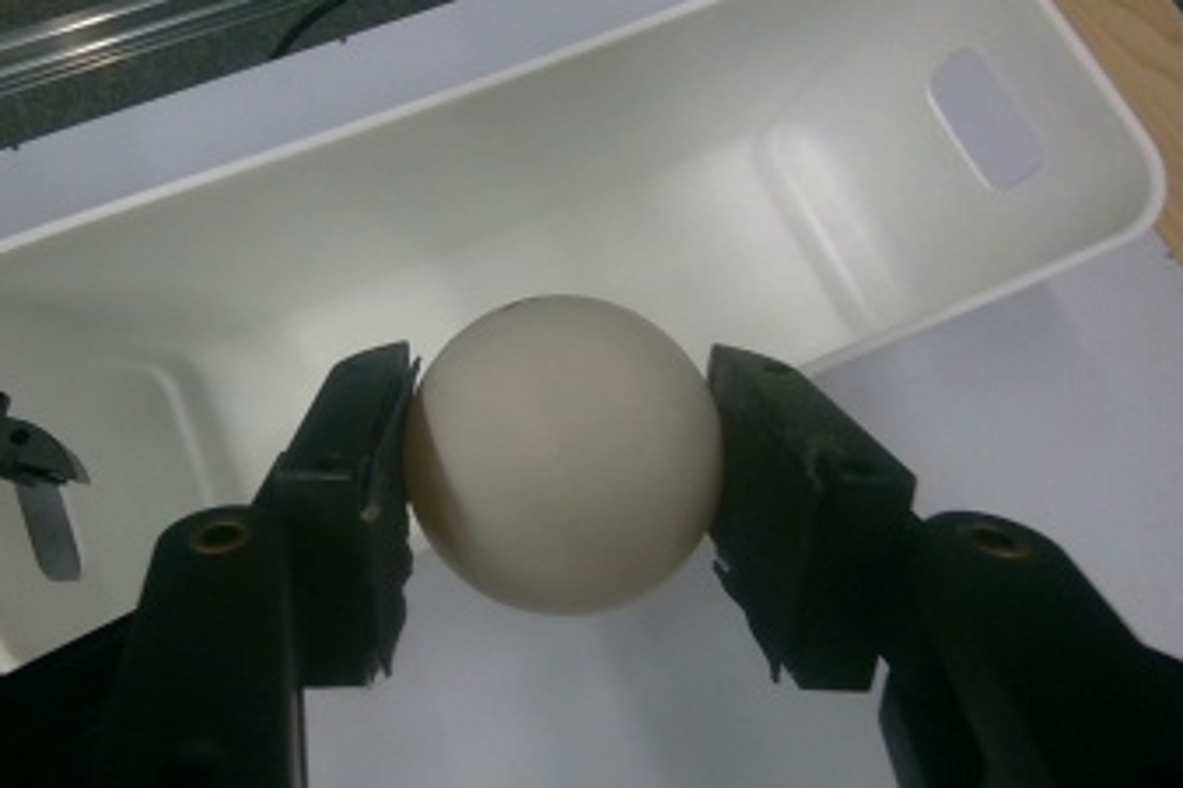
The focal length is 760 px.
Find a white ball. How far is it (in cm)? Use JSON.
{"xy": [561, 425], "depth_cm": 8.7}
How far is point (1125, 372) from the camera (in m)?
0.266
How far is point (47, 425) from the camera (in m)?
0.197
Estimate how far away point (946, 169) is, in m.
0.231
